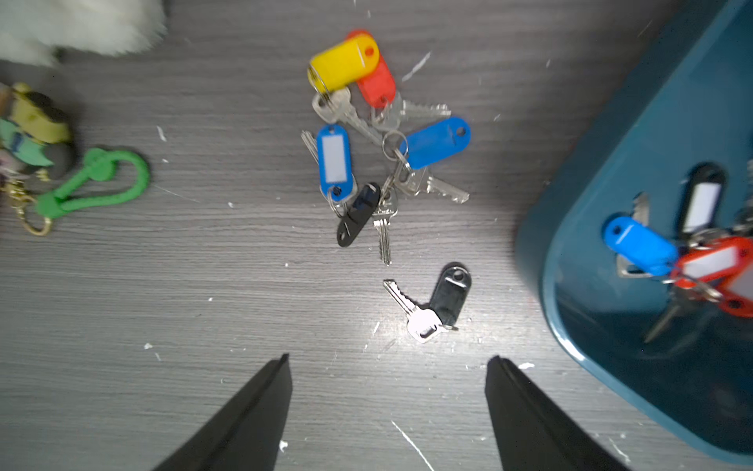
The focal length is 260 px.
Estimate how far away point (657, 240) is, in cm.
16.8
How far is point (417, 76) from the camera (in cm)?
17.5
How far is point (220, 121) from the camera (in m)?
0.187
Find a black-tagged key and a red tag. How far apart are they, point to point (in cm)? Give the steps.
Black-tagged key: pixel (364, 205), depth ≈ 17.5 cm
Red tag: pixel (377, 85), depth ≈ 17.1 cm
Difference across the image ≈ 7.3 cm
Depth difference = 17.5 - 17.1 = 0.4 cm
Straight-line distance = √(difference across the image² + depth difference²) = √(7.3² + 0.4²) = 7.3 cm
